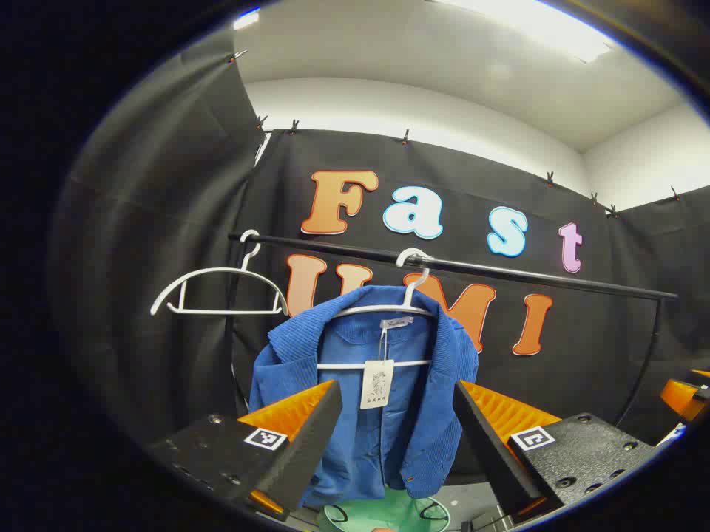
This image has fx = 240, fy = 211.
### The spot at pixel [353, 283] — depth? Reply in plain English.
The spot at pixel [353, 283] appears at a camera distance of 82.8 cm.

### distance from the spot at pixel [353, 283] to the spot at pixel [234, 272]? Reply in plain English.
The distance from the spot at pixel [353, 283] to the spot at pixel [234, 272] is 46.0 cm.

### In this picture, how far from the camera is the spot at pixel [389, 317]? Reply in plain English.
From where the picture was taken, the spot at pixel [389, 317] is about 32.4 cm away.

### Which object, the spot at pixel [489, 243] or the spot at pixel [234, 272], has more distance to the camera? Reply in plain English.
Of the spot at pixel [489, 243] and the spot at pixel [234, 272], the one with the larger depth is the spot at pixel [489, 243].

### Estimate how far from the lens the spot at pixel [390, 209] is. Reply in plain English.
The estimated depth of the spot at pixel [390, 209] from the camera is 86.0 cm.

